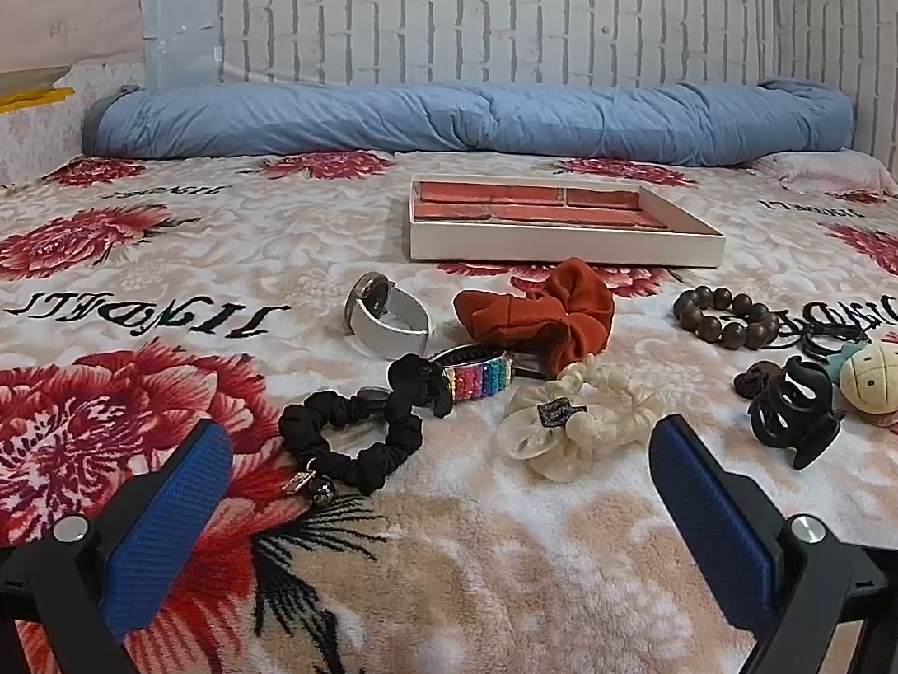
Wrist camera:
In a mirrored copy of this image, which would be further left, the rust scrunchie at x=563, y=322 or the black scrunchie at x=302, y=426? the rust scrunchie
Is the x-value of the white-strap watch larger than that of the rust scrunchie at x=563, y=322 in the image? no
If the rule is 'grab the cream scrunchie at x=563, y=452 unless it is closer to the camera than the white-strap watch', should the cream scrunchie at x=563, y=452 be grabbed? no
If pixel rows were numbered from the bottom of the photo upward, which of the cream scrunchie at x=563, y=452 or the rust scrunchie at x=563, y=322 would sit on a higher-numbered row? the rust scrunchie
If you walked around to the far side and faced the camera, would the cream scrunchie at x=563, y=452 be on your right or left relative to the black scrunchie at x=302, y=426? left
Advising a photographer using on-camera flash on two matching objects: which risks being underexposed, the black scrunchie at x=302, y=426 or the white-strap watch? the white-strap watch
